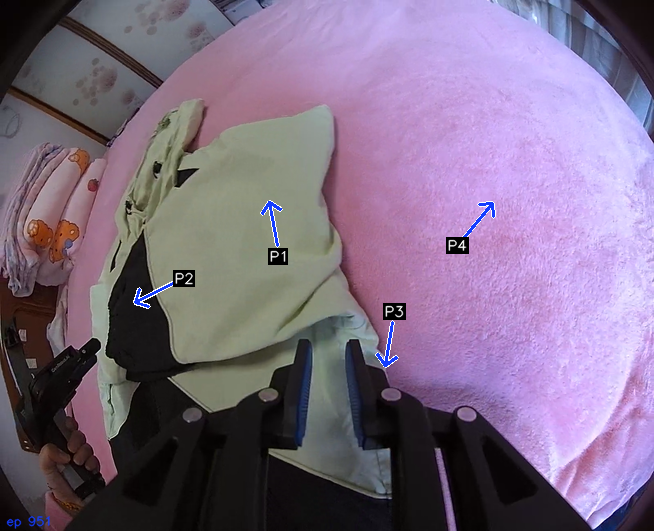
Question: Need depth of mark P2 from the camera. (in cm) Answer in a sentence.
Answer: The camera sees mark P2 at a depth of 26.4 cm.

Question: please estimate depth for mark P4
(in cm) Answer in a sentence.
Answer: Mark P4 appears at a camera distance of 13.5 cm.

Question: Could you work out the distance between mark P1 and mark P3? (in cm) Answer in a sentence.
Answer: The distance of mark P1 from mark P3 is about 14.6 cm.

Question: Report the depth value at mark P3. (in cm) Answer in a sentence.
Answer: Measured from the camera, mark P3 is 14.7 cm away.

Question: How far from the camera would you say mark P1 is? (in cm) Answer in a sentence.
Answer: Judging by eye, mark P1 is 18.8 cm from the camera.

